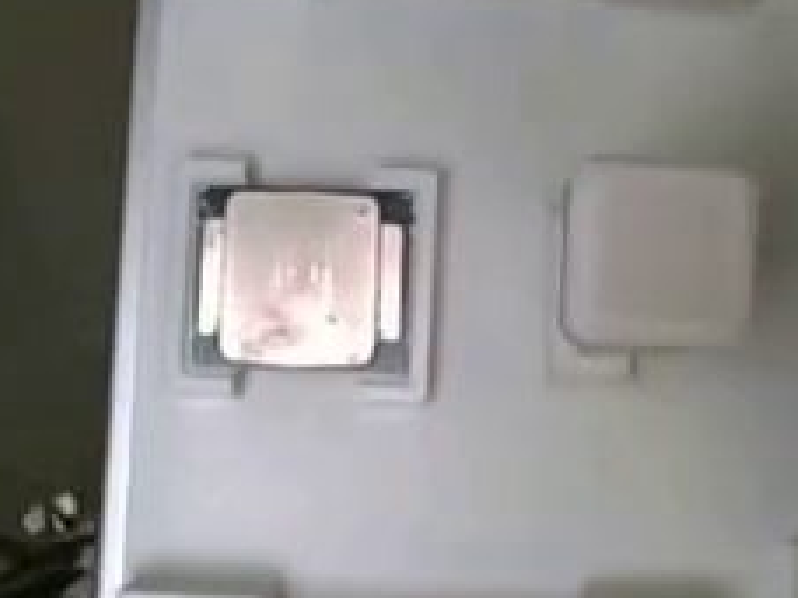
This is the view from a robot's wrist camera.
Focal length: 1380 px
Find a white parts holder. Give the pixel, then the depth in cm. Write not visible for anything that's not in the picture.
=> (488, 466), 34 cm
At which pixel can you see the processor chip, and how far away, in cm? Write not visible for anything that's not in the picture.
=> (306, 285), 33 cm
Where in the image do you see a white square block, and how far from the camera (in cm)? Write not visible for anything that's not in the picture.
=> (656, 257), 21 cm
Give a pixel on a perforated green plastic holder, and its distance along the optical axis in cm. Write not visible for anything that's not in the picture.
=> not visible
